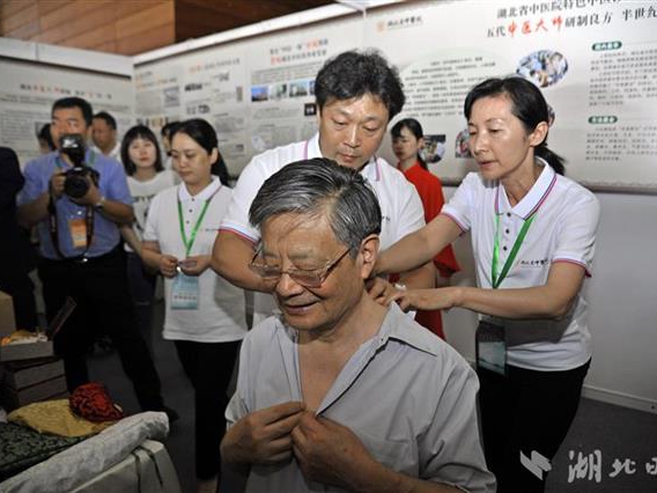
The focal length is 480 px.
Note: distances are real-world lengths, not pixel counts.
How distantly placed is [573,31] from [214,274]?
2.10 m

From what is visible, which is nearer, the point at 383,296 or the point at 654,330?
the point at 383,296

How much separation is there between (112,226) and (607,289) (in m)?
2.71

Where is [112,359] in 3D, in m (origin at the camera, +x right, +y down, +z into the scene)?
(-1.59, 0.83, 3.61)

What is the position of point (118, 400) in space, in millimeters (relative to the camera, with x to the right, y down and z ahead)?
(-1255, 925, 2933)

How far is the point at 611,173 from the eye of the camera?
2423mm

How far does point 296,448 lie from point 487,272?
918mm

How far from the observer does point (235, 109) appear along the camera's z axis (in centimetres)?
404

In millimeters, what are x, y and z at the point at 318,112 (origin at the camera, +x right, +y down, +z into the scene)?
(-29, -408, 1474)

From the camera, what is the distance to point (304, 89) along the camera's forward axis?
3568 millimetres

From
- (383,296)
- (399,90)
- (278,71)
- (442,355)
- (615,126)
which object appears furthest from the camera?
(278,71)

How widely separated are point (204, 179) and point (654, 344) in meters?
2.45

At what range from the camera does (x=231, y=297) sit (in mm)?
2180

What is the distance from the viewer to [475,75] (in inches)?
108

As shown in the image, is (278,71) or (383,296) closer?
(383,296)

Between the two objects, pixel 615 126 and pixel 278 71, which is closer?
pixel 615 126

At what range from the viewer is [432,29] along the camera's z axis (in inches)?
112

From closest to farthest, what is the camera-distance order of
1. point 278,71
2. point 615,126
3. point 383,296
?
point 383,296, point 615,126, point 278,71

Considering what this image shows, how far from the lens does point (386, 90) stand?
139 cm

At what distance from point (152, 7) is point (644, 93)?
315 cm

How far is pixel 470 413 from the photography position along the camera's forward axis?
87cm

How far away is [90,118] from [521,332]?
2.43 m

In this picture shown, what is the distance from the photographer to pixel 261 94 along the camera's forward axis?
384 cm
